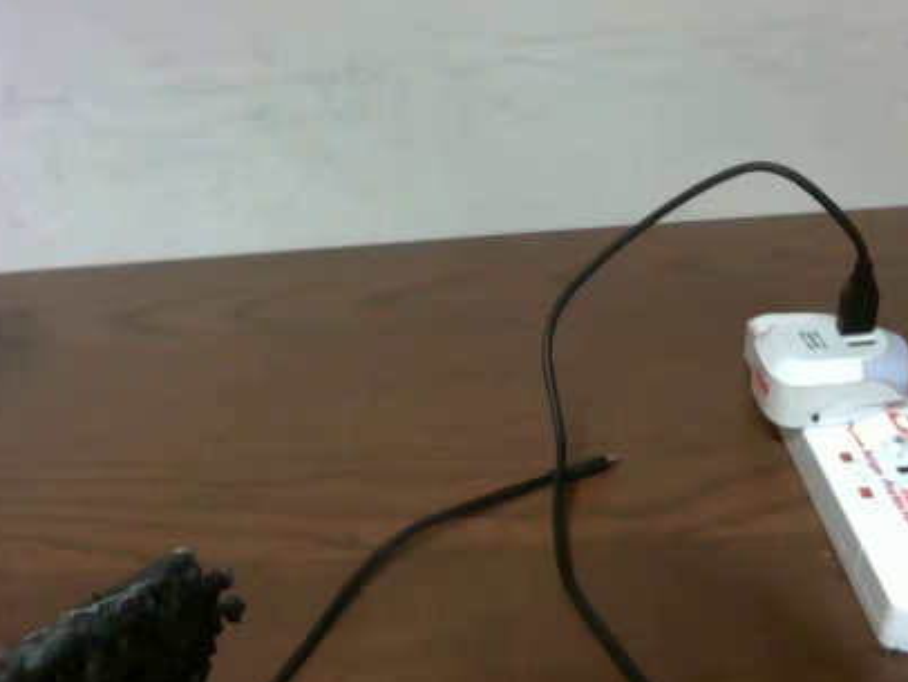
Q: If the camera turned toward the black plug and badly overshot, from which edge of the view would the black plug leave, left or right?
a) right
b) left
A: b) left
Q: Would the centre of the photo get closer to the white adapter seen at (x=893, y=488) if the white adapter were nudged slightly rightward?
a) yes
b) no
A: b) no
